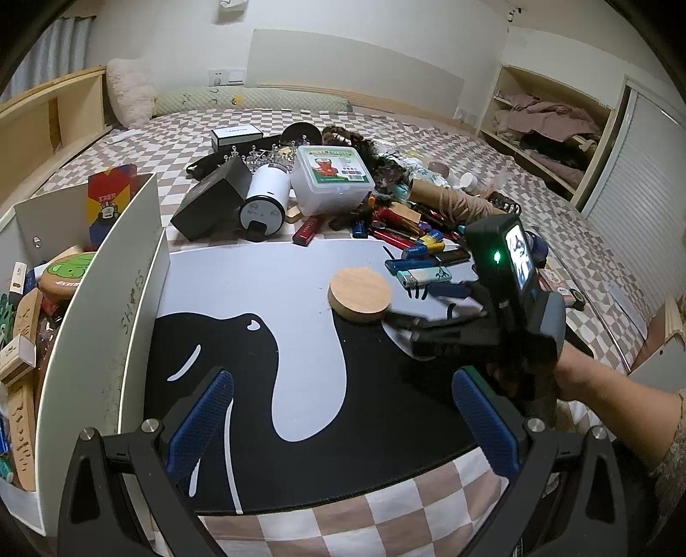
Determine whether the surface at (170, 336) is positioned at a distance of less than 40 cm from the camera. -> Yes.
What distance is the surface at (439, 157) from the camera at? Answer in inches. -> 31 in, roughly.
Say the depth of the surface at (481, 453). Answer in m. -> Estimated at 0.18 m.
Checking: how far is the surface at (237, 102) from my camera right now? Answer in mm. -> Estimated at 830 mm.
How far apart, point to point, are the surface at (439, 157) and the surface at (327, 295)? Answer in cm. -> About 80 cm.
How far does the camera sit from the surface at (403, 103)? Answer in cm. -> 112 cm, roughly.
